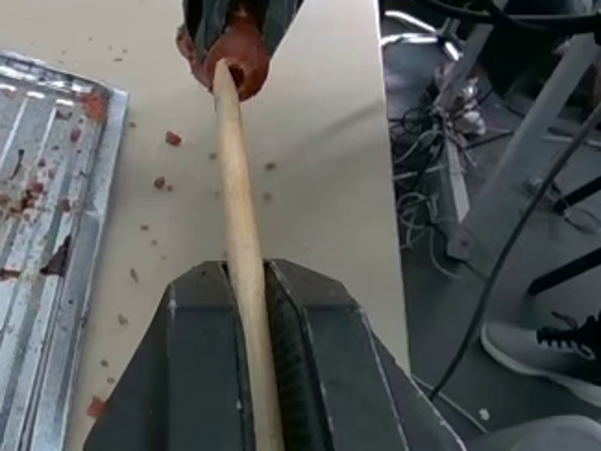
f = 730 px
Given the surface at (x=278, y=193) and the wooden skewer at (x=245, y=259), return the one closer to the camera.
The wooden skewer at (x=245, y=259).
The surface at (x=331, y=211) or the surface at (x=359, y=37), which one's closer?
The surface at (x=331, y=211).
Which is the closer of the two, the surface at (x=172, y=226) or the surface at (x=378, y=383)?
The surface at (x=378, y=383).
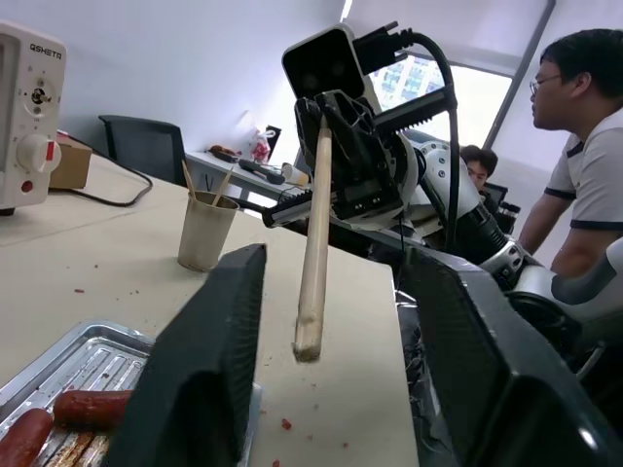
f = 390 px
Given the surface at (x=126, y=363) and the surface at (x=185, y=235), return the one closer to the camera.
The surface at (x=126, y=363).
The cup at (x=204, y=231) or the surface at (x=17, y=336), which one's closer?
The surface at (x=17, y=336).
Which is the closer of the two, the surface at (x=595, y=318) or the surface at (x=121, y=212)?
The surface at (x=595, y=318).
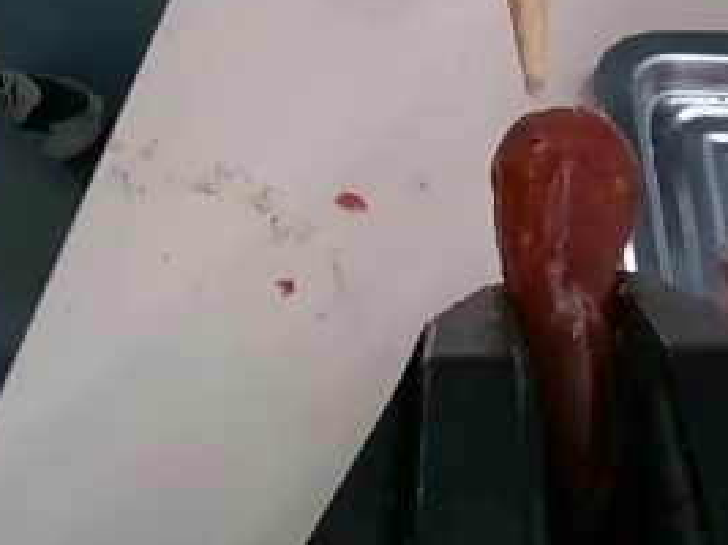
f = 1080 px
Given the surface at (x=672, y=532) and the reddish-brown sausage at (x=568, y=213), return the one closer to the camera.
The surface at (x=672, y=532).
The surface at (x=642, y=104) or the surface at (x=129, y=524), which one's closer?
The surface at (x=129, y=524).
Which is the closer of the two, the surface at (x=194, y=358) or the surface at (x=524, y=178)?
The surface at (x=524, y=178).
